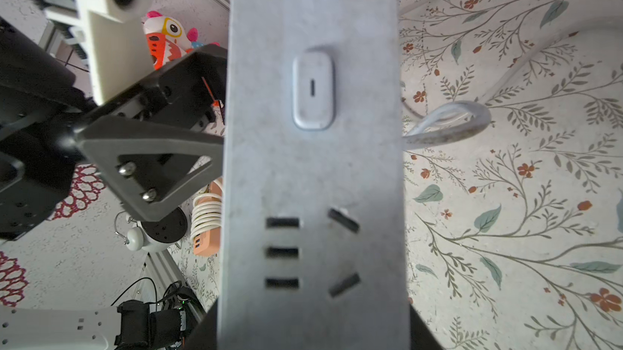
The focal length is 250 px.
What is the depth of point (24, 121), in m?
0.187
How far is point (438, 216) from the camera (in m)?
0.295
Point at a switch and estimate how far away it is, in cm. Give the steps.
Location: (313, 69)
Endpoints: (313, 51), (313, 130)
Apparent size = 130 - 51 = 79 px
Actual size ≈ 1.9 cm
Depth = focal length × actual size / apparent size = 250 × 1.9 / 79 = 6.0 cm
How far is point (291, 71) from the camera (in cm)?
6.4
